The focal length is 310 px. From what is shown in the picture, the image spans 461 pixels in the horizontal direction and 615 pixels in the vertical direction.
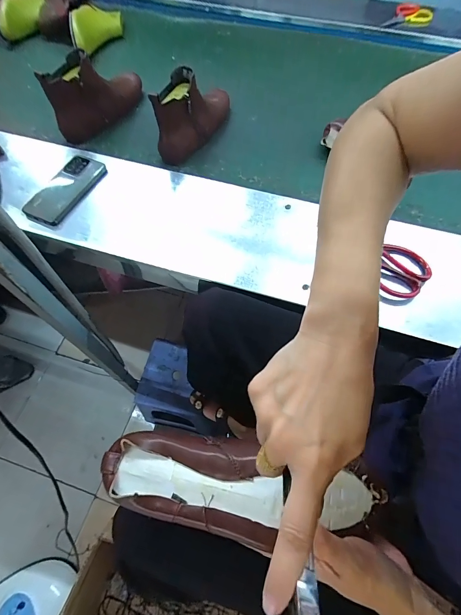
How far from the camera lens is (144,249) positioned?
56.0 cm

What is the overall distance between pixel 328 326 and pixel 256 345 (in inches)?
12.41

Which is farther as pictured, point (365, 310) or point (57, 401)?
point (57, 401)

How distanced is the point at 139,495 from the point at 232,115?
2.785 feet

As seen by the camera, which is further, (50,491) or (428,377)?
(50,491)

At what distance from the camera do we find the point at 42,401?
110.9 centimetres

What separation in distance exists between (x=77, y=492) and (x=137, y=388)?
0.474 metres

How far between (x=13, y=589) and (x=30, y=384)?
609 millimetres

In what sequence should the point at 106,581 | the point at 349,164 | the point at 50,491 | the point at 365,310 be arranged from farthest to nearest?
1. the point at 50,491
2. the point at 106,581
3. the point at 349,164
4. the point at 365,310

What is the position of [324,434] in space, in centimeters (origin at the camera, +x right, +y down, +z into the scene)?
(5.5, 7.4, 18.1)

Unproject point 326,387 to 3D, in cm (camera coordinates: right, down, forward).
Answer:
(5.9, 4.9, 19.0)

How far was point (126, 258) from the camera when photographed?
55.2 cm

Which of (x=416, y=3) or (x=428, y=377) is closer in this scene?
(x=428, y=377)

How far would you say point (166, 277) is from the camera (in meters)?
0.561

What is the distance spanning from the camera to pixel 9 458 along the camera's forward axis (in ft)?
3.625

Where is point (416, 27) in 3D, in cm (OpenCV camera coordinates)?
(57.5, -86.6, 95.7)

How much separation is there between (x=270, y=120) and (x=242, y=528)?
1.325 meters

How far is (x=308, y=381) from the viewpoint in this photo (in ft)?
0.639

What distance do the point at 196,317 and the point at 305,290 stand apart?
185 mm

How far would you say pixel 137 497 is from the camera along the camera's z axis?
0.889 ft

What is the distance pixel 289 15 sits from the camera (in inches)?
37.80

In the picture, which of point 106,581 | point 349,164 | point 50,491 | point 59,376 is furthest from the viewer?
point 59,376

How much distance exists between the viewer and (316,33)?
3.187ft
